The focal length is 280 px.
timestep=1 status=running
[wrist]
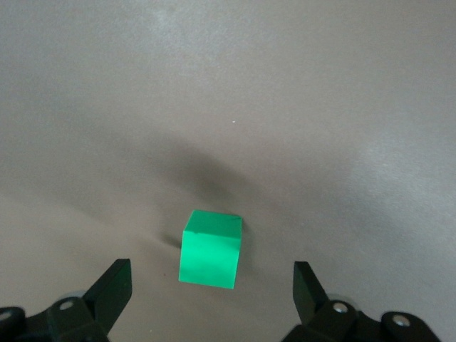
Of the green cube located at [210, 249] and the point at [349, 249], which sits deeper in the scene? the point at [349, 249]
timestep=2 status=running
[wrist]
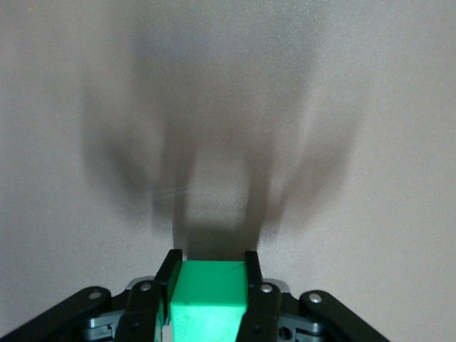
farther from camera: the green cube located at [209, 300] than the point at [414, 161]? no
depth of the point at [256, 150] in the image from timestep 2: around 145 mm
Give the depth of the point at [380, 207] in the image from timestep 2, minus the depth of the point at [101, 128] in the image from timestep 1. -25 mm
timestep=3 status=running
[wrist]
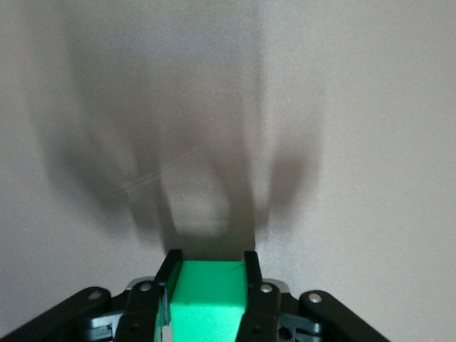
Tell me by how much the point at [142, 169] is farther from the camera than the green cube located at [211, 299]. around 27 mm
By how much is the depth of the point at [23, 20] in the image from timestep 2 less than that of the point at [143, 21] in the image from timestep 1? 29 mm
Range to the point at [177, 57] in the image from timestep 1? around 162 mm
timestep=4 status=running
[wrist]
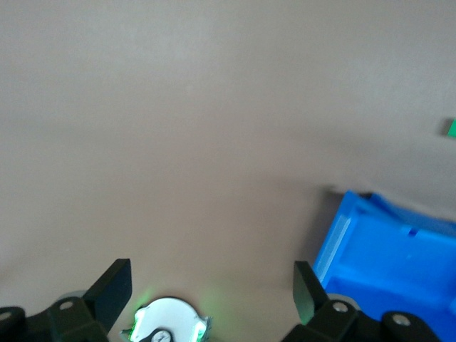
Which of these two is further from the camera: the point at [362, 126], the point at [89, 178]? the point at [89, 178]
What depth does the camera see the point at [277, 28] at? around 487 mm
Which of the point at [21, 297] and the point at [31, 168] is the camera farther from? the point at [21, 297]
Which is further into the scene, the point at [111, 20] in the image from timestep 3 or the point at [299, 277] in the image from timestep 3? the point at [299, 277] in the image from timestep 3
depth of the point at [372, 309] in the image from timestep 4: around 579 mm
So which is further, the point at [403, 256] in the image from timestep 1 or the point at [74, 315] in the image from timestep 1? the point at [403, 256] in the image from timestep 1
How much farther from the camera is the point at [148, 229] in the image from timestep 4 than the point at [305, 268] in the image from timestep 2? 478 mm
